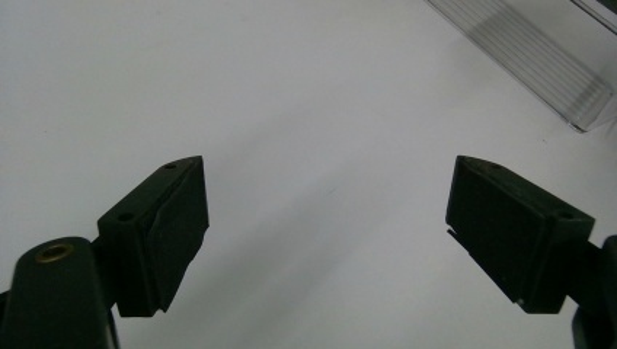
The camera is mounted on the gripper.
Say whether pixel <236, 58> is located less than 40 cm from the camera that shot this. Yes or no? yes
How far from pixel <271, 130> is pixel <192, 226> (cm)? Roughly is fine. 14 cm
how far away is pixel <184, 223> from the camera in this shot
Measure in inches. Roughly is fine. 3 in
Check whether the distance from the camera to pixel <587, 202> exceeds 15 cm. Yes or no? yes
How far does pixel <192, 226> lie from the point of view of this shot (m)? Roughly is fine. 0.09 m
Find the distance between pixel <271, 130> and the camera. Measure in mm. 219 mm
